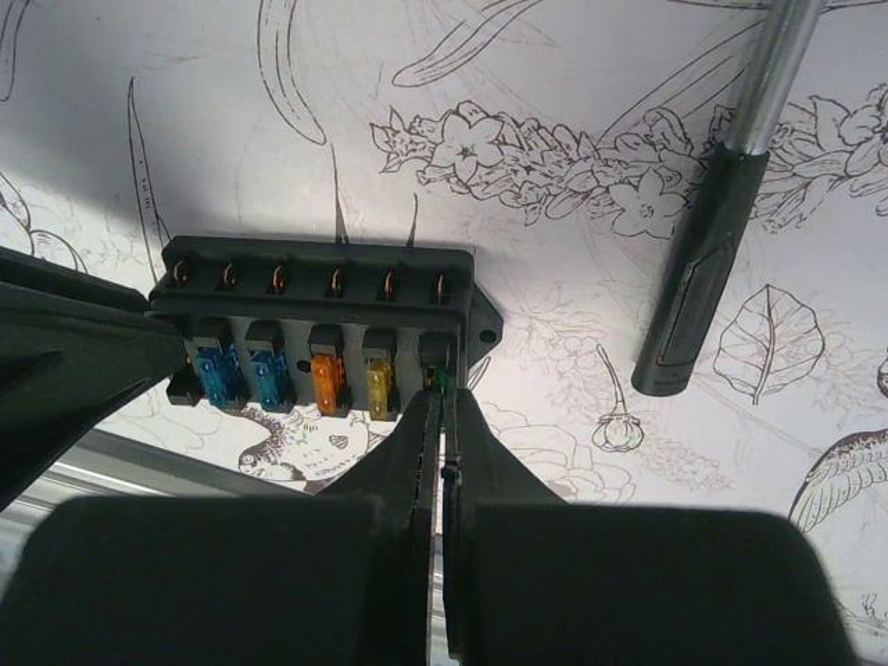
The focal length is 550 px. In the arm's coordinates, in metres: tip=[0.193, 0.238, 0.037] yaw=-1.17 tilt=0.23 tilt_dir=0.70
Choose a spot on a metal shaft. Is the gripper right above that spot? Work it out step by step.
Metal shaft: pixel (791, 21)
Going straight down, the gripper lands at: (430, 381)
Error right in the picture ≈ 0.075 m
Error up in the picture ≈ 0.089 m
Picture right, in the arm's axes = (cos(yaw), sin(yaw)) = (cos(-1.17), sin(-1.17)) = (0.390, -0.921)
Picture up, in the arm's axes = (-sin(yaw), cos(yaw)) = (0.921, 0.390)
Move = error right * picture right + error up * picture up = 0.075 * (0.390, -0.921) + 0.089 * (0.921, 0.390) = (0.111, -0.034) m
Target = tip + move = (0.193, 0.238) + (0.111, -0.034) = (0.304, 0.204) m
Distance to move = sqrt(0.111^2 + (-0.034)^2) = 0.116 m
Lined up (within 0.02 m)? 0.116 >= 0.02, so no
